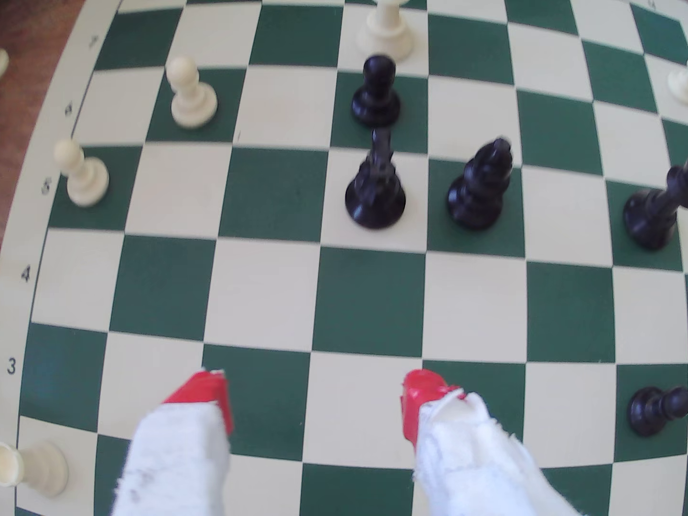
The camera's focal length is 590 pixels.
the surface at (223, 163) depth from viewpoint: 219 millimetres.
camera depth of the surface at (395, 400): 193 millimetres.
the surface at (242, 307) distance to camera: 203 millimetres.
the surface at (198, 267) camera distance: 207 millimetres.
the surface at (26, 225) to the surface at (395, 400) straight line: 163 millimetres.
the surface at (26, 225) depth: 212 millimetres.
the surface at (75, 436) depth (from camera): 187 millimetres.
